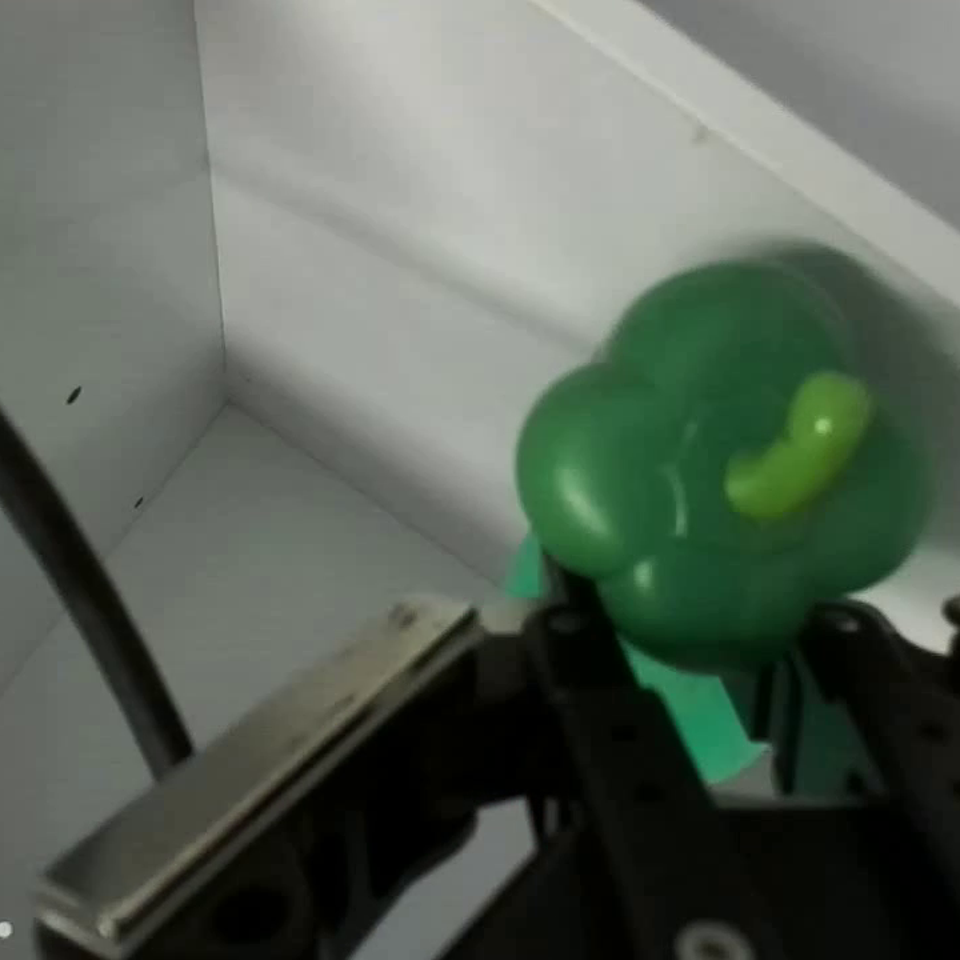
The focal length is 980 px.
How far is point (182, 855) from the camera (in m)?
0.086
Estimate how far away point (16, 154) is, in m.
0.146
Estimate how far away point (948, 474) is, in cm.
15.3
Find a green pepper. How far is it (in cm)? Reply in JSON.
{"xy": [718, 464], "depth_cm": 11.9}
